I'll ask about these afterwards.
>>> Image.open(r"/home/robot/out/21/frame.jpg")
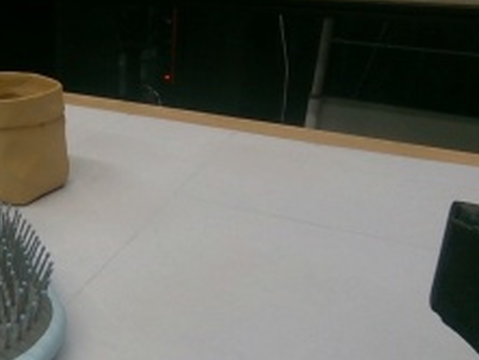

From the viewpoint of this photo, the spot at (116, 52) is 182 cm away.
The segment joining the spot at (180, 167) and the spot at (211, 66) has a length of 144 cm.
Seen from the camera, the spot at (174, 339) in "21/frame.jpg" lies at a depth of 21 cm.
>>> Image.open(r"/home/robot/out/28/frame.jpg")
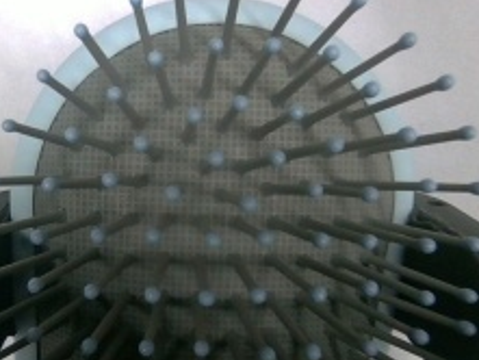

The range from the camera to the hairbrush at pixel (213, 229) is 7 cm.
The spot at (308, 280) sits 7 cm from the camera.
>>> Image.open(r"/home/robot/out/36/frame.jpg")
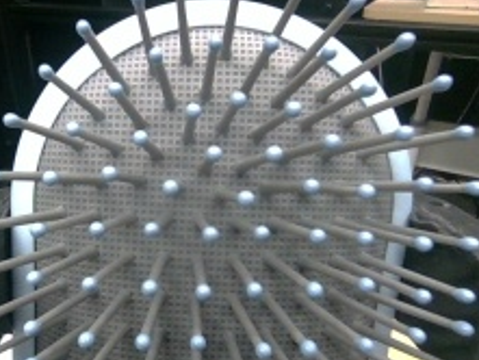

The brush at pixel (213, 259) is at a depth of 8 cm.
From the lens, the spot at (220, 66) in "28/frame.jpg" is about 7 cm away.
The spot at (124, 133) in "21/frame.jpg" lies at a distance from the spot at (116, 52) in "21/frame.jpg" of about 149 cm.
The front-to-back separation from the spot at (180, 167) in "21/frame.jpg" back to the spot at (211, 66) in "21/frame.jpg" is 137 cm.
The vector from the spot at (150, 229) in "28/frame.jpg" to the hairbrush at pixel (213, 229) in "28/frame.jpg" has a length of 1 cm.
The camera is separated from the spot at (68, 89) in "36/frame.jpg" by 8 cm.
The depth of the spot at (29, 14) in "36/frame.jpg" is 119 cm.
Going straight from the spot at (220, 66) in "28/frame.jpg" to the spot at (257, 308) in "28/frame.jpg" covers 4 cm.
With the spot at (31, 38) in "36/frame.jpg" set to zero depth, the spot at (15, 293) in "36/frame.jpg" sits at -118 cm.
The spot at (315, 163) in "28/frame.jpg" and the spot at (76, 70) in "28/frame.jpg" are 4 cm apart.
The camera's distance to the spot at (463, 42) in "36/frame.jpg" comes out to 84 cm.
